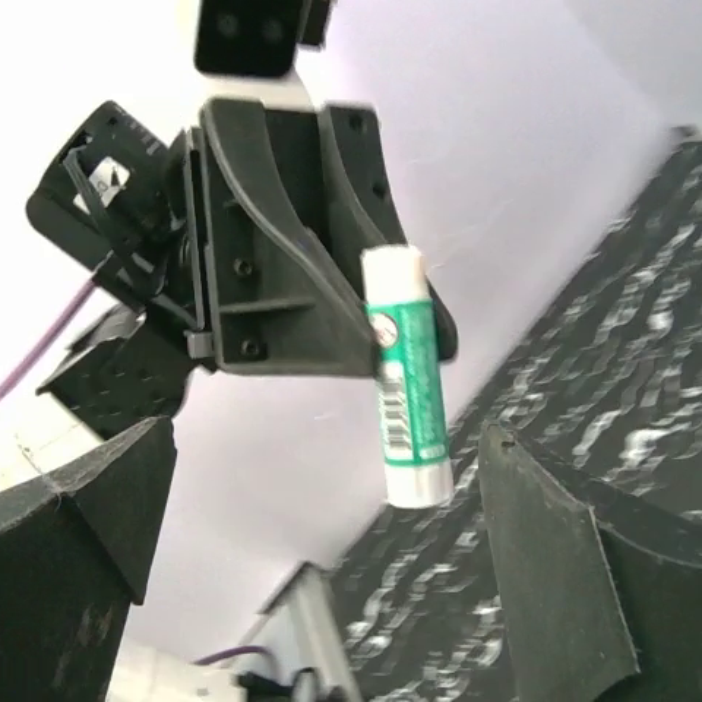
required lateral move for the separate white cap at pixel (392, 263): right
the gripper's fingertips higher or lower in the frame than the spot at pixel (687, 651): higher
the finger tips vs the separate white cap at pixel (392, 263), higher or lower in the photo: lower
